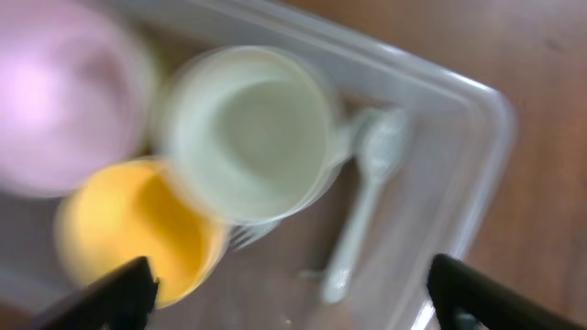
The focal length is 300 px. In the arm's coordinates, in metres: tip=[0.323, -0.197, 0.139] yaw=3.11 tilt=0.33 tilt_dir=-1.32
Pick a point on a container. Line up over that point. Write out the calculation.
Container: at (258, 294)
Spot straight below the gripper: (311, 181)
Error right in the image: about -0.045 m
Error up in the image: about -0.102 m
Image right, in the arm's axes = (cos(yaw), sin(yaw)) = (cos(3.11), sin(3.11)) = (-1.000, 0.032)
Image up, in the arm's axes = (-sin(yaw), cos(yaw)) = (-0.032, -1.000)
Move = error right * image right + error up * image up = -0.045 * (-1.000, 0.032) + (-0.102) * (-0.032, -1.000) = (0.048, 0.101) m
Target = tip + move = (0.323, -0.197) + (0.048, 0.101) = (0.371, -0.096) m
Length of the move = sqrt(0.048^2 + 0.101^2) = 0.112 m
Lined up already (within 0.02 m)? 0.112 >= 0.02, so no
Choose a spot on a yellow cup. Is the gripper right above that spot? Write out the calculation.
Yellow cup: at (125, 220)
Spot straight below the gripper: (311, 181)
Error right in the image: about -0.100 m
Error up in the image: about -0.007 m
Image right, in the arm's axes = (cos(yaw), sin(yaw)) = (cos(3.11), sin(3.11)) = (-1.000, 0.032)
Image up, in the arm's axes = (-sin(yaw), cos(yaw)) = (-0.032, -1.000)
Move = error right * image right + error up * image up = -0.100 * (-1.000, 0.032) + (-0.007) * (-0.032, -1.000) = (0.100, 0.004) m
Target = tip + move = (0.323, -0.197) + (0.100, 0.004) = (0.423, -0.193) m
Length of the move = sqrt(0.100^2 + 0.004^2) = 0.100 m
Lined up (within 0.02 m)? 0.100 >= 0.02, so no
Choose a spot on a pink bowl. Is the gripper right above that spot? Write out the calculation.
Pink bowl: at (76, 82)
Spot straight below the gripper: (311, 181)
Error right in the image: about -0.156 m
Error up in the image: about 0.073 m
Image right, in the arm's axes = (cos(yaw), sin(yaw)) = (cos(3.11), sin(3.11)) = (-1.000, 0.032)
Image up, in the arm's axes = (-sin(yaw), cos(yaw)) = (-0.032, -1.000)
Move = error right * image right + error up * image up = -0.156 * (-1.000, 0.032) + 0.073 * (-0.032, -1.000) = (0.154, -0.078) m
Target = tip + move = (0.323, -0.197) + (0.154, -0.078) = (0.477, -0.275) m
Length of the move = sqrt(0.154^2 + (-0.078)^2) = 0.173 m
Lined up (within 0.02 m)? 0.173 >= 0.02, so no
